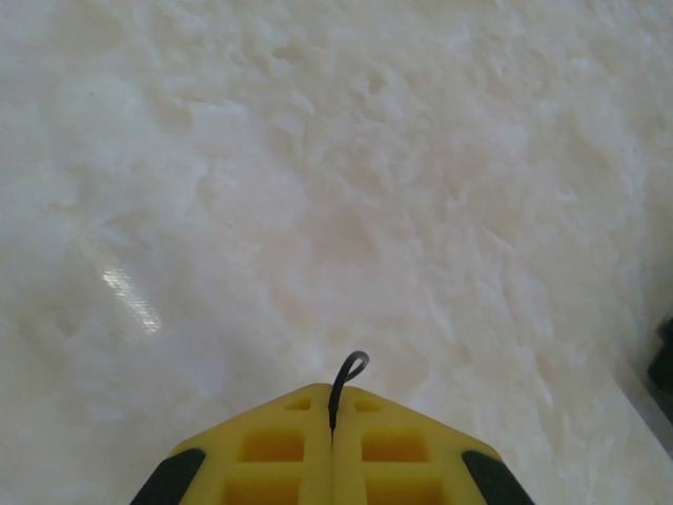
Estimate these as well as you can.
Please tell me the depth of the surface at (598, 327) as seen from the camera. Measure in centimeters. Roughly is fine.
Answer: 24 centimeters.
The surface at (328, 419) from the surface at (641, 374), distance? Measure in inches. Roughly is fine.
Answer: 10 inches.
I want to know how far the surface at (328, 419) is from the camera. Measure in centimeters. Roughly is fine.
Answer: 7 centimeters.
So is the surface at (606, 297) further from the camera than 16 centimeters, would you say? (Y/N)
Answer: Y.
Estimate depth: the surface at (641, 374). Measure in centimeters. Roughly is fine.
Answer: 24 centimeters.
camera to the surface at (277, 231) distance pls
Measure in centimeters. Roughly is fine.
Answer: 18 centimeters.
